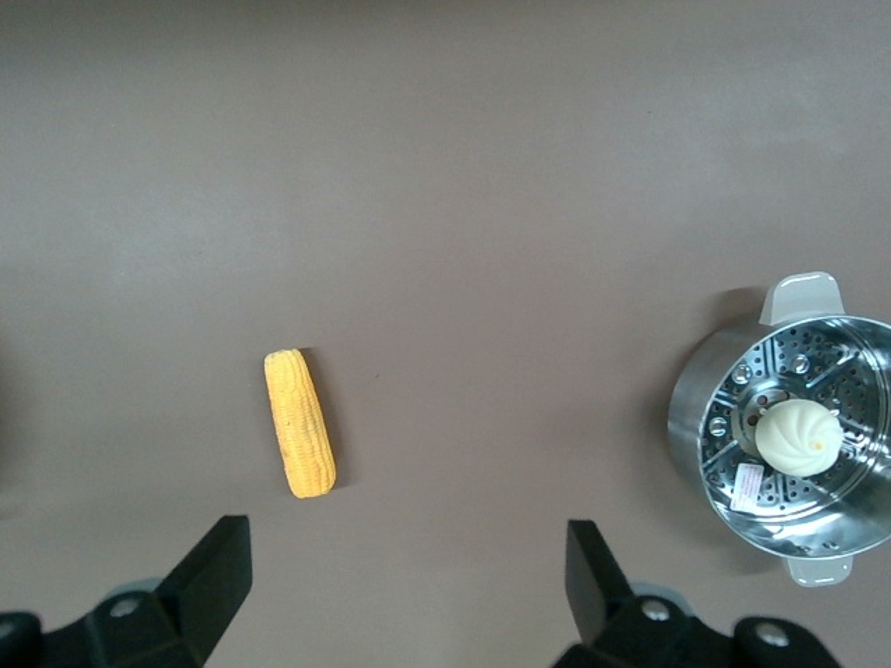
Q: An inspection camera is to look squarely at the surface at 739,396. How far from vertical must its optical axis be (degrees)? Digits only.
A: 2
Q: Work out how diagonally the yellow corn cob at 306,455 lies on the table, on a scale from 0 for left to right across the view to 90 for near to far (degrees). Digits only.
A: 79
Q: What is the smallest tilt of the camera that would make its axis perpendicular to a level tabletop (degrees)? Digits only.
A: 7
